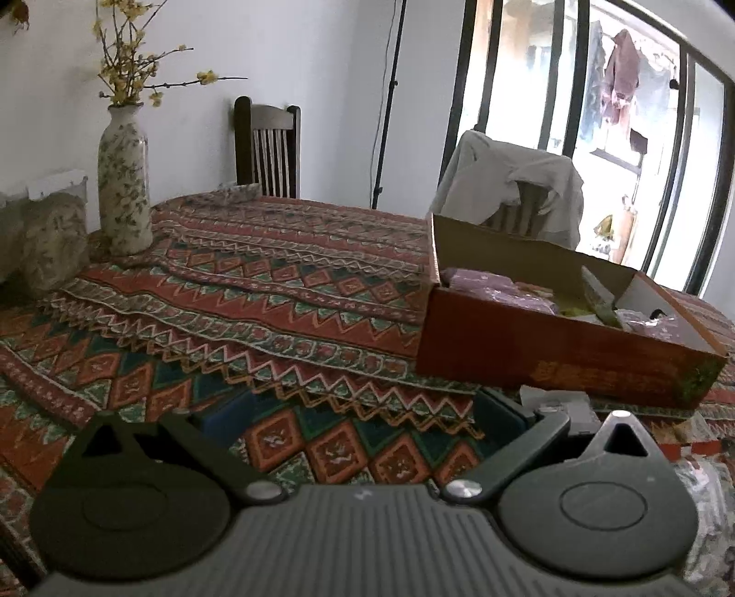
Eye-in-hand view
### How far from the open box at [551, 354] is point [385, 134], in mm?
1600 millimeters

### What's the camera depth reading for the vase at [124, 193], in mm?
323 millimeters

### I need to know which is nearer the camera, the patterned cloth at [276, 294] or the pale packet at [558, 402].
the pale packet

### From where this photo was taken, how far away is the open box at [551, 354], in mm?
218 millimeters

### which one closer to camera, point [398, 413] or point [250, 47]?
point [398, 413]

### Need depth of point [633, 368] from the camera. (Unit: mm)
211 millimeters

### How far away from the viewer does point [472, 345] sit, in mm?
227 millimeters

